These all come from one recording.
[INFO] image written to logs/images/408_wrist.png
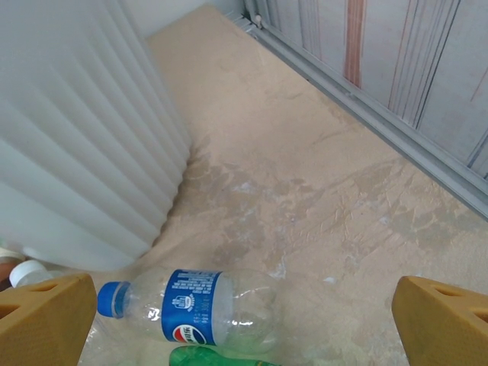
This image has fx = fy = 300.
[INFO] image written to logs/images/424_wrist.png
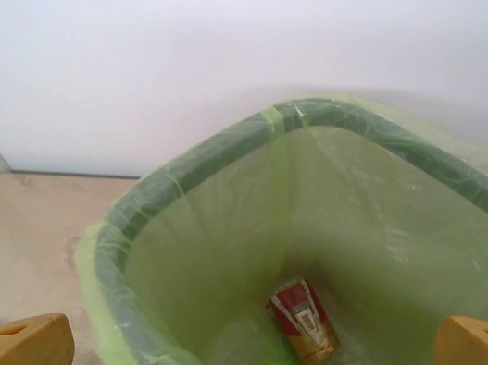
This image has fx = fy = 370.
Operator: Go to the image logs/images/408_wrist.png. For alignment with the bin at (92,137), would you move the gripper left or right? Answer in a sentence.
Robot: To reach the bin at (92,137), the hand has to go left.
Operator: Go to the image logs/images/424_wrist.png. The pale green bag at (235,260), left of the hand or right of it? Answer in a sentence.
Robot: Aligning the TCP with the pale green bag at (235,260) requires a shift to the left.
